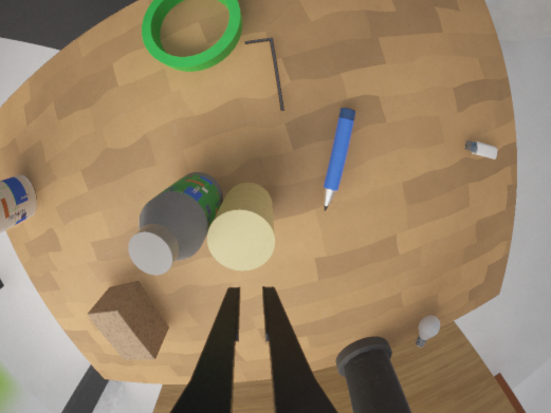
The straight-line distance between the box seen at (130,321) and the bottle seen at (176,223) is 18.4 centimeters.
The straight-line distance between the spot at (165,368) and the hex key seen at (275,67) is 47.3 centimeters.
The straight-line distance between the bulb seen at (427,330) and the plug seen at (481,149) is 25.7 centimeters.
The straight-line distance between the cylinder seen at (243,228) and the marker seen at (338,153) is 11.8 centimeters.
The straight-line distance between the spot at (327,68) and the spot at (191,146) is 15.5 centimeters.
The straight-line distance between the spot at (325,62) and the spot at (30,73) is 142.2 centimeters.
